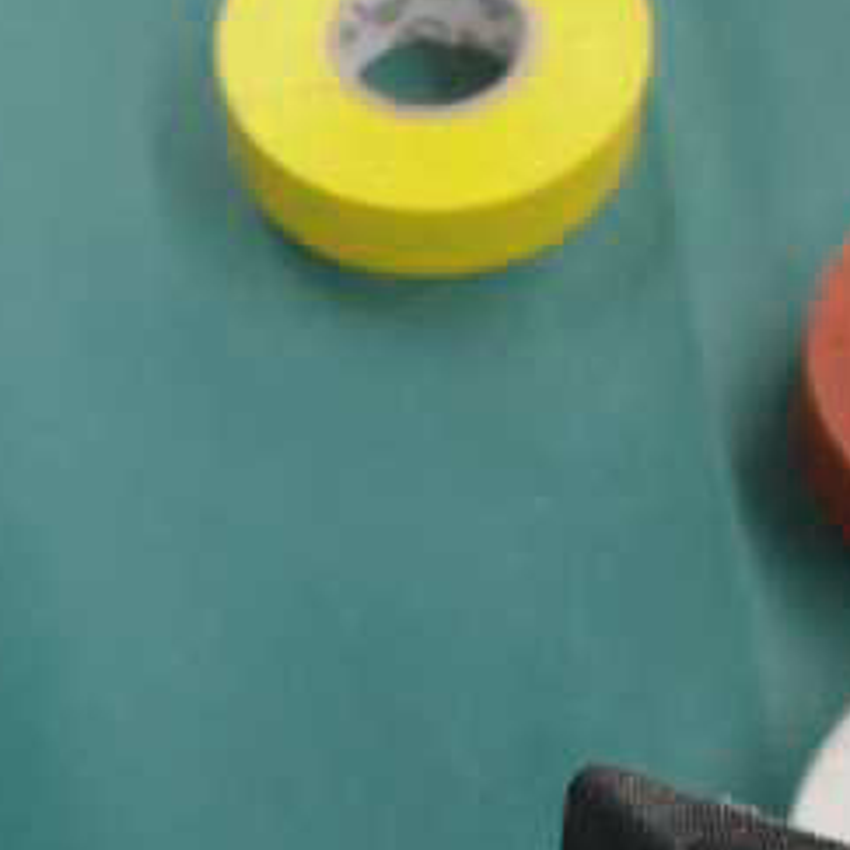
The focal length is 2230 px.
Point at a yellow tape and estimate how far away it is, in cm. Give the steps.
Position in the image: (393, 187)
Edges: (225, 92), (641, 92)
Size in pixels = 641 - 225 = 416 px
Real size ≈ 7.1 cm
Depth = focal length · real size / size in pixels = 2230 · 7.1 / 416 = 38.1 cm
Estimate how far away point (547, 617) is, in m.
0.356
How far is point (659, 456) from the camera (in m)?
0.366
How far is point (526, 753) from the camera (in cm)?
34.6
